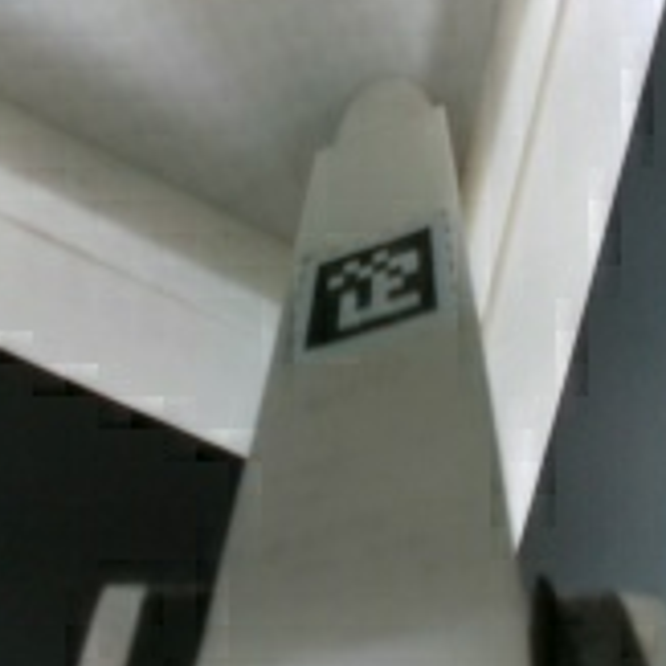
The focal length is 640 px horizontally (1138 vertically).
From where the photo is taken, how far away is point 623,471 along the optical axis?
0.663ft

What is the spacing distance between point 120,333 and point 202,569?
0.220ft

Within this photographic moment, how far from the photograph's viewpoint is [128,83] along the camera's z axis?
0.178 metres

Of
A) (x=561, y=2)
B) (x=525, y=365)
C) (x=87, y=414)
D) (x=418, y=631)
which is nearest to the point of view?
(x=418, y=631)

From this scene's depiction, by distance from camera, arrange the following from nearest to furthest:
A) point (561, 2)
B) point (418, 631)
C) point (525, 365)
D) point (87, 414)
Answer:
point (418, 631)
point (561, 2)
point (525, 365)
point (87, 414)

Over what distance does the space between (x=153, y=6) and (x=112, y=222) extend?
35mm

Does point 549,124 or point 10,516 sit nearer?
point 549,124

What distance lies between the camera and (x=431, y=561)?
73 mm

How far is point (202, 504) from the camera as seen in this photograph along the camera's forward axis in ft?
0.697

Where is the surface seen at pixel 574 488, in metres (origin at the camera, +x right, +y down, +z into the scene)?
(0.076, 0.027, 0.205)

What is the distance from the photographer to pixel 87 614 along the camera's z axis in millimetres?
224

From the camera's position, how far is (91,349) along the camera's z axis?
17.1 cm

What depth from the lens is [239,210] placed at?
0.185 meters

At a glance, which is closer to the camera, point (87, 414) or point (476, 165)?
point (476, 165)

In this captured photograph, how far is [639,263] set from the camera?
0.186 metres

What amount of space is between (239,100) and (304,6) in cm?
2.3

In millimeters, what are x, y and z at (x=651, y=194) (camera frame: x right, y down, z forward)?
(90, -22, 181)

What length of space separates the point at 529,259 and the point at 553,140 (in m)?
0.017

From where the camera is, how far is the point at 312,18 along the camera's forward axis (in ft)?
0.564

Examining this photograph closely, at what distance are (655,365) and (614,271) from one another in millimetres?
22

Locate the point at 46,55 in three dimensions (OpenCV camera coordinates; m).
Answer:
(-0.079, -0.043, 0.177)

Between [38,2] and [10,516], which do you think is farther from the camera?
[10,516]

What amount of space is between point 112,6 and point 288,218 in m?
0.057
